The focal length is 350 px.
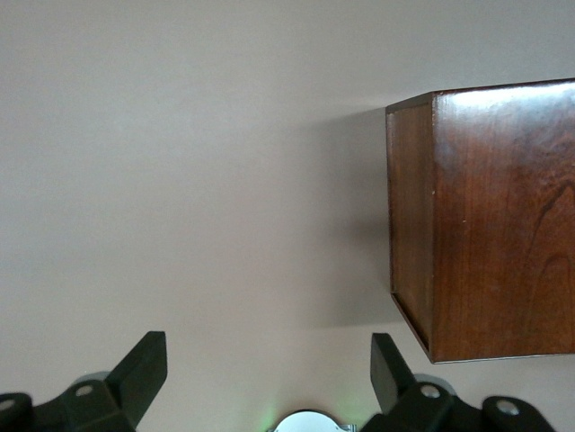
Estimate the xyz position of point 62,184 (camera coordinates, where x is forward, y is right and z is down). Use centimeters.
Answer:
(63.7, -42.0, -6.6)

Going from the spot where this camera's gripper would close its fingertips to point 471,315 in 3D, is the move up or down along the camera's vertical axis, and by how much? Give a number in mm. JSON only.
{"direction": "down", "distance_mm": 62}

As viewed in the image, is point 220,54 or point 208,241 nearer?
point 220,54

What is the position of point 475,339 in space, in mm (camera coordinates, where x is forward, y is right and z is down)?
(457, 245, 158)

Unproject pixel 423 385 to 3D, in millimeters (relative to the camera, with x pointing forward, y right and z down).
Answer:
(120, 46, 57)

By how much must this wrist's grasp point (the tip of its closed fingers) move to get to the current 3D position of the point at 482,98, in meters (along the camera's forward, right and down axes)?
(0.223, 0.225, -0.198)

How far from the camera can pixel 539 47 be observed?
0.569 metres

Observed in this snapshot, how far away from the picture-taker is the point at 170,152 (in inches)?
24.47

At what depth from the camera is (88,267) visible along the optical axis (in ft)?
2.211

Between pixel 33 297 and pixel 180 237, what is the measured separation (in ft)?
1.084

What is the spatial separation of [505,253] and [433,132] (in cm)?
17.7

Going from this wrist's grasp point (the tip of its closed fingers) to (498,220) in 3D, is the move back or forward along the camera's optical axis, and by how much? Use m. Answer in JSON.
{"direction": "forward", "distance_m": 0.255}

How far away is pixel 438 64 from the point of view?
57.8 cm

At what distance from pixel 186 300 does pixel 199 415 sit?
0.272 m

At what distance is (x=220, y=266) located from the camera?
2.193 feet

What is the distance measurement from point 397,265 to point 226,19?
1.661 feet

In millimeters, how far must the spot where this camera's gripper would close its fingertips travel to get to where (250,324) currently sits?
556

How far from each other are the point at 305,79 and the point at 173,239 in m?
0.375

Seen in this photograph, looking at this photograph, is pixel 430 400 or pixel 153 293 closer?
pixel 430 400

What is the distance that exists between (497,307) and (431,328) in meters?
0.087

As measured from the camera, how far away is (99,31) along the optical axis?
577 mm

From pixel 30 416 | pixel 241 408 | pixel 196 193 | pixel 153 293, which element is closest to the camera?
pixel 30 416

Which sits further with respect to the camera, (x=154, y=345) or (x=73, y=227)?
(x=73, y=227)

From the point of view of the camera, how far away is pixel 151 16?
1.873 feet

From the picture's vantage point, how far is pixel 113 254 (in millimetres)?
667

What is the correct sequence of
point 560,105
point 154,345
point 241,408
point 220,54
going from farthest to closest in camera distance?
point 241,408 > point 220,54 > point 560,105 > point 154,345

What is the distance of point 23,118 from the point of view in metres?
0.611
